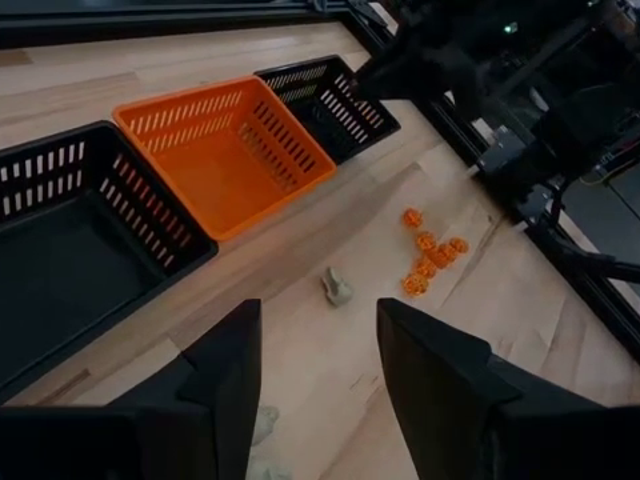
The distance from the camera to the point at (326, 356) is 341 millimeters.
For the point at (366, 32) versus the point at (116, 316), closer to the camera is the point at (116, 316).
The 3D distance between the point at (366, 32) and the point at (228, 180) comes to 439 millimeters.
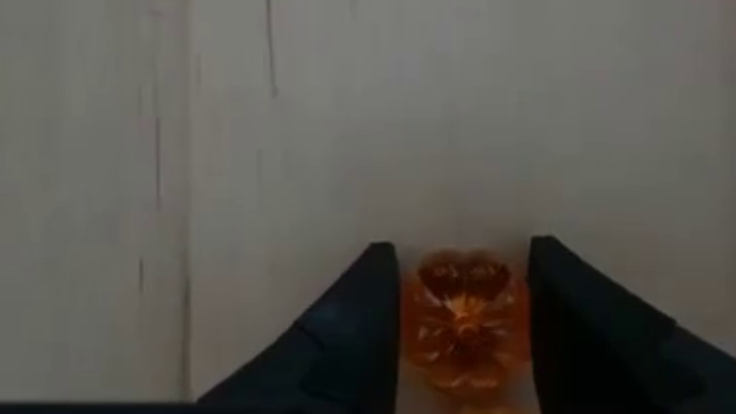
The distance from the camera to the point at (152, 168) is 107 millimeters.
The 3D distance between the point at (494, 68) and the point at (24, 223) comes to 82 millimeters.
